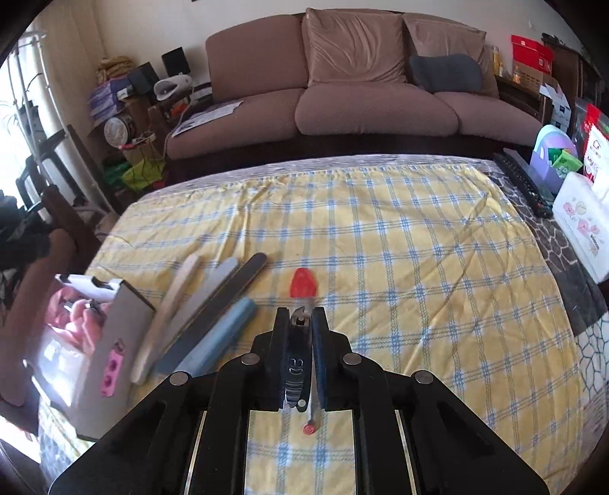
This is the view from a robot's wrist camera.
**Question:** Depth of the point at [170, 342] from the viewer (cm)? Just the number.
**Answer:** 20.6

**Question:** distance from camera to the red-capped stick at pixel [303, 284] (cm)? Just the number.
**Answer:** 23.3

**Question:** Checking: how far is the red-capped stick at pixel [303, 284] from the metal nail clipper at pixel [295, 366] (cm)? Just the number.
**Answer:** 13.3

**Question:** Find the real distance, not the image one, between the tabletop at pixel [438, 267] and the point at [146, 270]. [cm] Just the number.
**Answer:** 36.9

